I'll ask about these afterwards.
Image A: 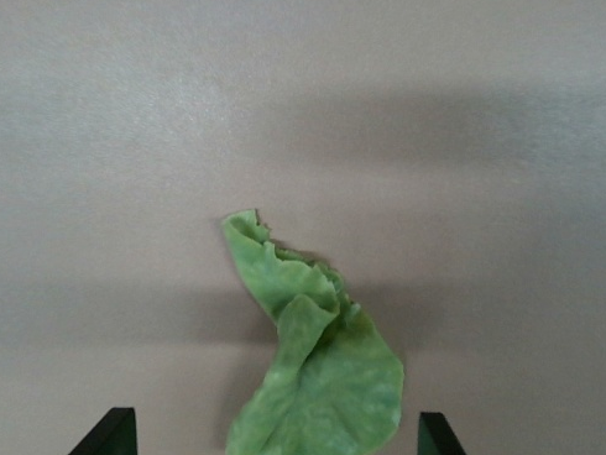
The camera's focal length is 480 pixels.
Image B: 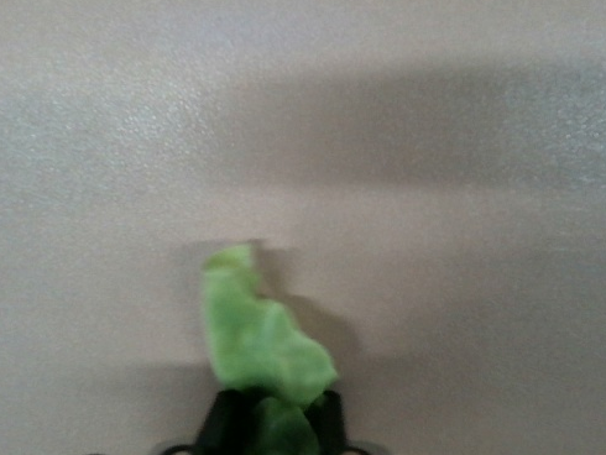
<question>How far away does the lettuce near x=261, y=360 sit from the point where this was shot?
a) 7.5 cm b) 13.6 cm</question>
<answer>b</answer>
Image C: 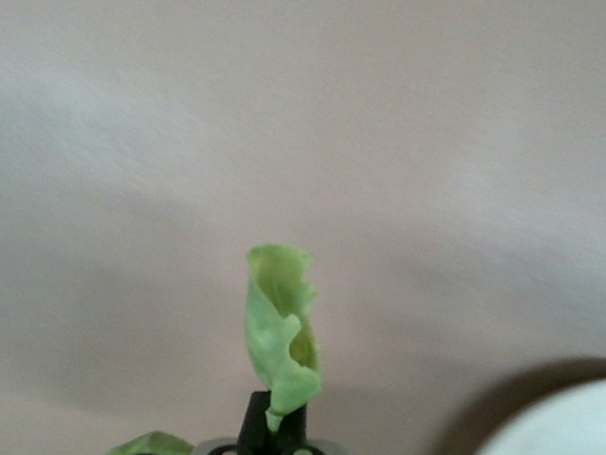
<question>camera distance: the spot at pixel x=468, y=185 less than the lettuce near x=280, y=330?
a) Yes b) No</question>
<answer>b</answer>
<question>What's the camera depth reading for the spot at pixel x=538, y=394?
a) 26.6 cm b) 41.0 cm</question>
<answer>a</answer>
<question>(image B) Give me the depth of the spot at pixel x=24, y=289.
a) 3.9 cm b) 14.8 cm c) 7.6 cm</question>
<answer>b</answer>
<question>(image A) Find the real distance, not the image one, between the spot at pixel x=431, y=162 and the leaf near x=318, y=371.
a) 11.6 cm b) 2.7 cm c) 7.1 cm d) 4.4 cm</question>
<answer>a</answer>
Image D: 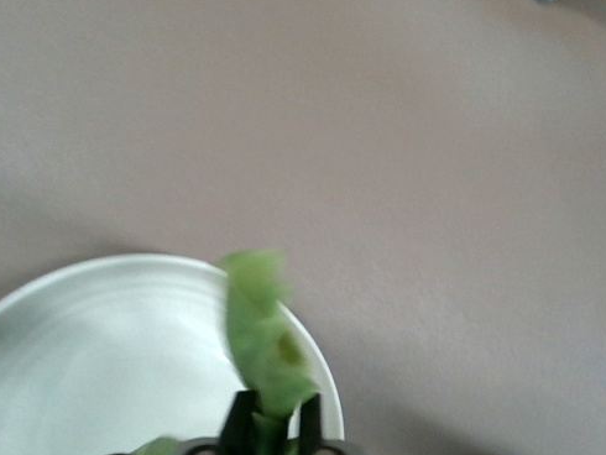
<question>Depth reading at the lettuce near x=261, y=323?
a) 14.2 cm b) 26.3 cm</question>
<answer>a</answer>
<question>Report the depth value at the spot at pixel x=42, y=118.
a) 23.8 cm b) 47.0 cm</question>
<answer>a</answer>
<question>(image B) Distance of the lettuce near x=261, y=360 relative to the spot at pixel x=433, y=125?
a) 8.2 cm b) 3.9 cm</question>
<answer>a</answer>
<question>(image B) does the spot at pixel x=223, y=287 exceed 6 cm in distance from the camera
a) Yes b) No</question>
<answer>a</answer>
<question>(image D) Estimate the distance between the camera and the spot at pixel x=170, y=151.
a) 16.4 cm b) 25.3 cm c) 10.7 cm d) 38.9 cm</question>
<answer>b</answer>
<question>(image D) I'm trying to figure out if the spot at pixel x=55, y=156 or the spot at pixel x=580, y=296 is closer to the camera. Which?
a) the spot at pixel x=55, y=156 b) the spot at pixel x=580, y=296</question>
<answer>a</answer>
